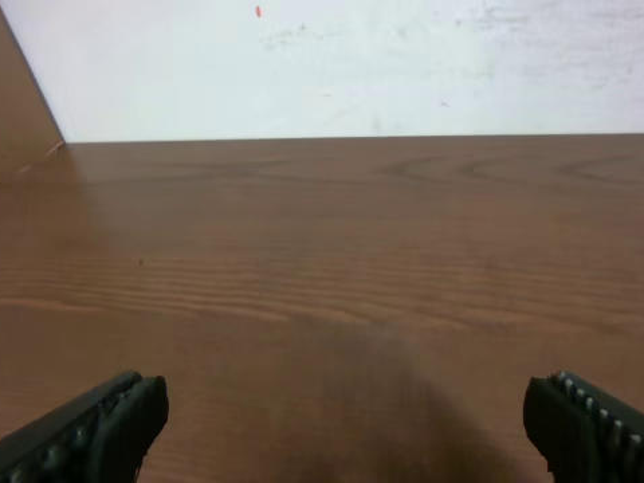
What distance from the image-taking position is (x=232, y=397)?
0.940 ft

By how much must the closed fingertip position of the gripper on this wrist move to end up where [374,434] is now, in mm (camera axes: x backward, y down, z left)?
(-159, 79, -27)

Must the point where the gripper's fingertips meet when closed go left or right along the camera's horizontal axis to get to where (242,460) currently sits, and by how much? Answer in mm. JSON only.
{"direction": "left", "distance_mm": 50}

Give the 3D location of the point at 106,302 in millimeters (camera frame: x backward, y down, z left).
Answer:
(-380, 52, 182)

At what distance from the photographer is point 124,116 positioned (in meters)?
0.655

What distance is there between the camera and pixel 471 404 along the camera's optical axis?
0.261 meters

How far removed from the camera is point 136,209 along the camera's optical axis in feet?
1.654

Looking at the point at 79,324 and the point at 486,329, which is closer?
the point at 486,329

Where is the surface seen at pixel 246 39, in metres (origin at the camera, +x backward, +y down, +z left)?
(-0.559, -0.257, 0.095)

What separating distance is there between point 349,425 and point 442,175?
32.6 cm

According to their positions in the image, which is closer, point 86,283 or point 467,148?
point 86,283

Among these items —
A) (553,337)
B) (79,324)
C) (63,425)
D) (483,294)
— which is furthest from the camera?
(79,324)

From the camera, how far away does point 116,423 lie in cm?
8.8

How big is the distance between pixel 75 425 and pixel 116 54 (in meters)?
0.642

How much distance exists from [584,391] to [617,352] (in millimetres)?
246

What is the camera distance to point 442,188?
0.472 meters

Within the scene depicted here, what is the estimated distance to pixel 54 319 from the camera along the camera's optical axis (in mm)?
369

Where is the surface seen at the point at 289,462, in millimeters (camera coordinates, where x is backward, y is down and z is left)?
(-247, 125, 18)

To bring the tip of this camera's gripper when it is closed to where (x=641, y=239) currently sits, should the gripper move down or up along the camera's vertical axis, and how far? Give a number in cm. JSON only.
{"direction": "up", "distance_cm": 3.6}

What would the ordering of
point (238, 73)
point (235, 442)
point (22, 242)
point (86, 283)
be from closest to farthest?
point (235, 442), point (86, 283), point (22, 242), point (238, 73)

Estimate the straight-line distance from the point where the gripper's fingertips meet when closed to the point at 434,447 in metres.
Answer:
0.179

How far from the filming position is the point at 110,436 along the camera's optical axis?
0.282 ft

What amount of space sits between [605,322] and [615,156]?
28.8 centimetres

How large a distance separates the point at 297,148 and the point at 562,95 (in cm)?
34.7

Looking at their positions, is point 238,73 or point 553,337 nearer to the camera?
point 553,337

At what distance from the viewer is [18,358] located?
0.338 metres

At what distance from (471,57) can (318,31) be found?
0.623ft
